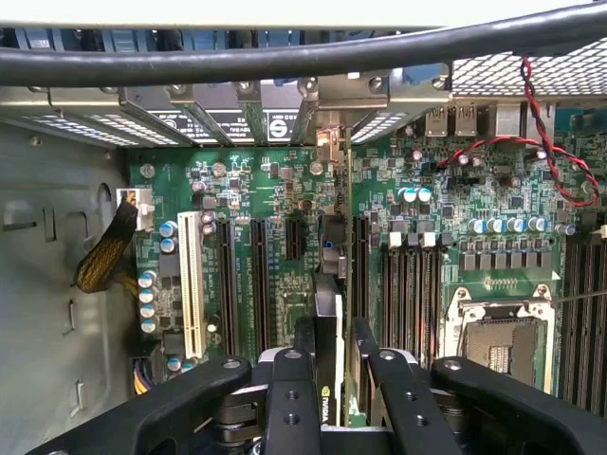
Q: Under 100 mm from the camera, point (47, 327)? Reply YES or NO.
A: NO
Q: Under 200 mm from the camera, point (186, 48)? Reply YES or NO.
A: YES
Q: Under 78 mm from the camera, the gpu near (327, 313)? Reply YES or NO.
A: NO
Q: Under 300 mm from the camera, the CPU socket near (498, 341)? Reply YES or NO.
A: YES
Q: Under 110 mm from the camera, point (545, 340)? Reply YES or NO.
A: NO
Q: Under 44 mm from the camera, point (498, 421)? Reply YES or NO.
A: NO
